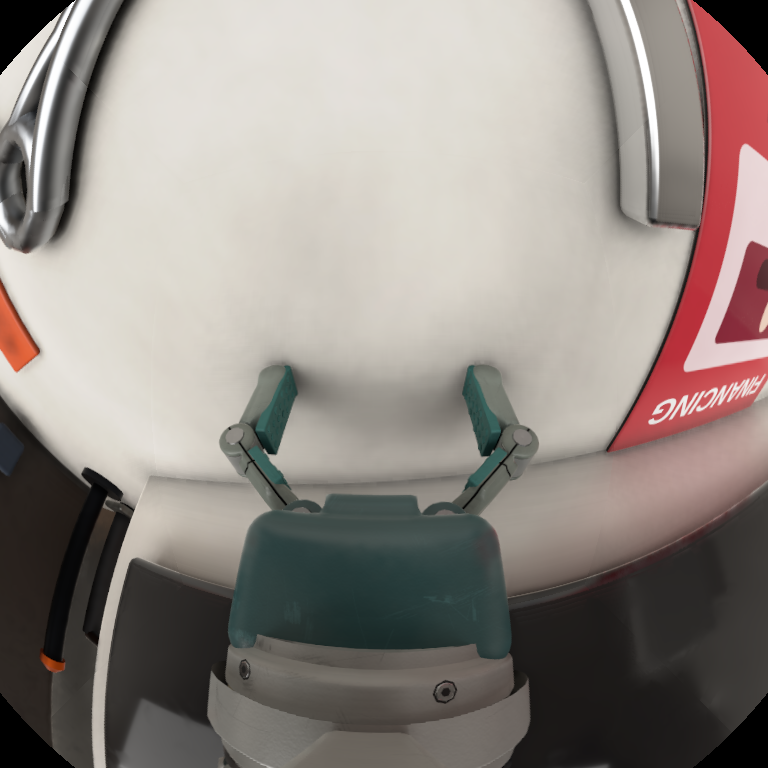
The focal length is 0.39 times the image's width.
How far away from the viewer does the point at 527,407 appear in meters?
0.131

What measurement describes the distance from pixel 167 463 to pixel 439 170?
25.6 centimetres

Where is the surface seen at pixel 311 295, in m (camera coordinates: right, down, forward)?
(-0.024, -0.030, 0.095)

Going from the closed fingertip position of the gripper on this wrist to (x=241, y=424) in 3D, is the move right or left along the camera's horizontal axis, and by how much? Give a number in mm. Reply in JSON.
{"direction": "left", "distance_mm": 46}

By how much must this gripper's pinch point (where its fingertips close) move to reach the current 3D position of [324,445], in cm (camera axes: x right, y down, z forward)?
(-3.0, 3.6, 3.5)

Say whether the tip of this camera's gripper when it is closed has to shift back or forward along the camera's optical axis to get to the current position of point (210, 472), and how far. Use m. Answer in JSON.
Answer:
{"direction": "forward", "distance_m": 0.069}

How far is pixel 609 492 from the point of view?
0.139m

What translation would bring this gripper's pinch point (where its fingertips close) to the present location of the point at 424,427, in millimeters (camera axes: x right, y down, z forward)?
(22, 24, 22)

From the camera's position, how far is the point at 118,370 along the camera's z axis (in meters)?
0.120

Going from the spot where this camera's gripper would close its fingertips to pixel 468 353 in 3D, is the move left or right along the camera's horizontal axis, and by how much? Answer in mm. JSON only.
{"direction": "right", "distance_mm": 34}

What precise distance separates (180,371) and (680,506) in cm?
30.4

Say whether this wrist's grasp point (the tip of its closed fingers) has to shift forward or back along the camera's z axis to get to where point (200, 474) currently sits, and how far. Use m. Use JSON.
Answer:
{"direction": "forward", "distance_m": 0.074}

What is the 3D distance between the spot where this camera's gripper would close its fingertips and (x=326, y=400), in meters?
0.028

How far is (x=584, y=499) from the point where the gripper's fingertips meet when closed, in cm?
14.4

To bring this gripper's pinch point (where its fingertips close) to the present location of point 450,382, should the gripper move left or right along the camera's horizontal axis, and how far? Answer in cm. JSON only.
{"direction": "right", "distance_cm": 3.0}

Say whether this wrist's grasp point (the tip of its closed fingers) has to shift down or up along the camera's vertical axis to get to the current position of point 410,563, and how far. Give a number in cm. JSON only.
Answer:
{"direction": "down", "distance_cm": 3.7}

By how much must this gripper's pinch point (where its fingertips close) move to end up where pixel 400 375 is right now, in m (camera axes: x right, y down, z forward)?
(0.009, -0.001, -0.001)

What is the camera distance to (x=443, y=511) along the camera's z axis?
68 millimetres

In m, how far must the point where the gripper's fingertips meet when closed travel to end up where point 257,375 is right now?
0.053

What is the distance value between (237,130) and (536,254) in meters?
0.100
